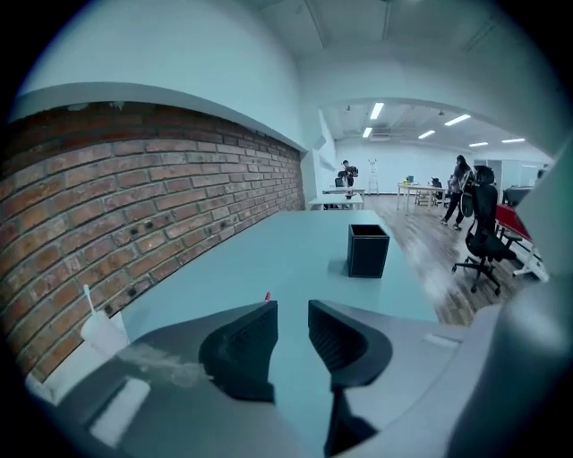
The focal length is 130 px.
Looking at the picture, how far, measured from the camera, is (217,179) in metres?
0.619

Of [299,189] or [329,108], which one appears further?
[329,108]

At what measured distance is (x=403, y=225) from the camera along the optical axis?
223.3 centimetres

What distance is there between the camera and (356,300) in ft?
0.851

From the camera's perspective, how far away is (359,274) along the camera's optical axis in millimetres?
315

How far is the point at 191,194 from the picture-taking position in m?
0.498

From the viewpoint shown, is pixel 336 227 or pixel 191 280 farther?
pixel 336 227

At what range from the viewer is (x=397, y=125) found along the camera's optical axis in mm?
3256

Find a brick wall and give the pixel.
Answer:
(134, 206)

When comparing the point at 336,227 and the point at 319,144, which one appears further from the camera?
the point at 319,144

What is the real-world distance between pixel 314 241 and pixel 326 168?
4.041 metres

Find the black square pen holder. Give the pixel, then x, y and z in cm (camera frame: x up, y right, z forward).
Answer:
(369, 250), at (-4.0, 18.1, 28.2)

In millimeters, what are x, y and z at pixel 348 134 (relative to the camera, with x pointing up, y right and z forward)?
(3903, 2337, 4451)

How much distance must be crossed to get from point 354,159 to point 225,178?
5.710m

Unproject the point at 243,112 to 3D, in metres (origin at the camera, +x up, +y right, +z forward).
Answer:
(0.643, -0.245, 0.561)

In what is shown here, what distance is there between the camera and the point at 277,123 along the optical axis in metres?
0.880

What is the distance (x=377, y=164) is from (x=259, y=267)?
20.129 feet

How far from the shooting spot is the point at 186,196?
48.1 centimetres

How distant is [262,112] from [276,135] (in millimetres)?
268
